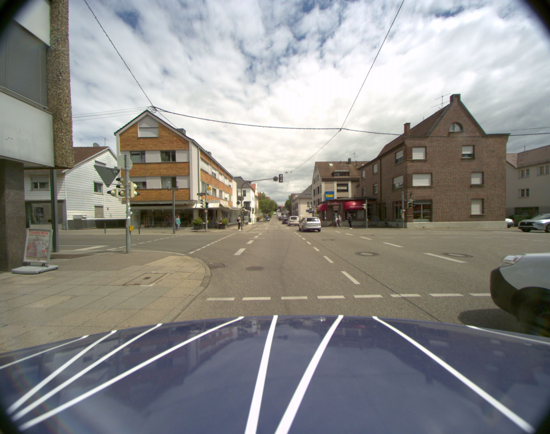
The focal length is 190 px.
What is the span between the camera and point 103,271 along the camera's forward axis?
5.66 metres

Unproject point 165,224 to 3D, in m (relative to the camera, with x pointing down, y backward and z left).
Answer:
(0.62, -22.89, 13.08)

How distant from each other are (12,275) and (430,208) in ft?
108

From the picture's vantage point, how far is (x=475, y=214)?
21297 mm

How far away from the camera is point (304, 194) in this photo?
214ft

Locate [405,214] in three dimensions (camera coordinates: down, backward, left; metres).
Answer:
(-0.50, -21.62, -14.48)

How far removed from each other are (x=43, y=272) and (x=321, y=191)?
44.6 m

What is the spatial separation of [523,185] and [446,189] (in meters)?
15.4

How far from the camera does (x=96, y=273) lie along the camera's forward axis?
549cm

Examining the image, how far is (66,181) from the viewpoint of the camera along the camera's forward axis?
19.5 m

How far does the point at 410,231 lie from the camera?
1860cm

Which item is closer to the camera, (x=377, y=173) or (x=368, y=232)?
(x=368, y=232)

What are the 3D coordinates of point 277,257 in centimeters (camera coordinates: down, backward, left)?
(156, -791, -5)

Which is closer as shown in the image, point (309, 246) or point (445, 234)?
point (309, 246)

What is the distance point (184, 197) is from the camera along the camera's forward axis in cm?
2056

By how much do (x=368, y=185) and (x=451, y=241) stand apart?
67.6 ft

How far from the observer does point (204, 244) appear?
11.3 meters

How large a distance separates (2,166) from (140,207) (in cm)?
1871

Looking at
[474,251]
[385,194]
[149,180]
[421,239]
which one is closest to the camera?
[474,251]

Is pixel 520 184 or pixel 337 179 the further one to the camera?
pixel 337 179

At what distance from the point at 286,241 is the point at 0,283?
34.9ft

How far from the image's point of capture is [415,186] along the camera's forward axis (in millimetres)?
21329

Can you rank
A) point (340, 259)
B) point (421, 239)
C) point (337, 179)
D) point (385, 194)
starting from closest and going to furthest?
point (340, 259) → point (421, 239) → point (385, 194) → point (337, 179)
